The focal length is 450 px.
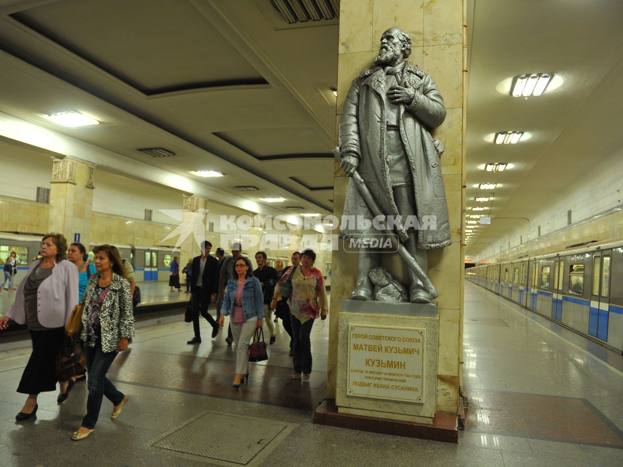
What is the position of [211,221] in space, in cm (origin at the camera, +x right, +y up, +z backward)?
(-715, 83, -3186)

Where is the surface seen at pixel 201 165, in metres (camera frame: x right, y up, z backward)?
(-3.96, 2.45, -16.07)

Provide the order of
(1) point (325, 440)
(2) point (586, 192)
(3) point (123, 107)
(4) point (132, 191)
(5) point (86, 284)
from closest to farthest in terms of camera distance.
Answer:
(1) point (325, 440)
(5) point (86, 284)
(3) point (123, 107)
(2) point (586, 192)
(4) point (132, 191)

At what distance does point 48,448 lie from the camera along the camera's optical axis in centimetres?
331

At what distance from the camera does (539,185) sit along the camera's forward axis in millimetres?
18217

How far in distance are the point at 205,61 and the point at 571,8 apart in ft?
20.4

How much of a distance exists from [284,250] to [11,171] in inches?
934

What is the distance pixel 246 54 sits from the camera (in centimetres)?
801

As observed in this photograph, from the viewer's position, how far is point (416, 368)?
3783 mm

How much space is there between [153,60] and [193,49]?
1051mm

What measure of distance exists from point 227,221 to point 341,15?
93.3 feet

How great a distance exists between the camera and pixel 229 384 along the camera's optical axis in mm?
5231

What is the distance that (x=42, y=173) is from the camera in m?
20.4

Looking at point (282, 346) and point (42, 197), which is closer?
point (282, 346)

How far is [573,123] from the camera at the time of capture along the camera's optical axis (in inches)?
439

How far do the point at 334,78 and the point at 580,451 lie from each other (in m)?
7.41

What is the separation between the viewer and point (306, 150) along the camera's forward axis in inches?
594

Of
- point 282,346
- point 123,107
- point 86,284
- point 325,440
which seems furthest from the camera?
point 123,107

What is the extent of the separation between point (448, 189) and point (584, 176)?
14.6 m

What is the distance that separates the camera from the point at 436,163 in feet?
13.7

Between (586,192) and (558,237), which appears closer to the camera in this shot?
(586,192)

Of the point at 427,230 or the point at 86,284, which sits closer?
the point at 427,230

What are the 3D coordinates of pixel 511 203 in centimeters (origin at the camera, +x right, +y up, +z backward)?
(994, 151, -2275)
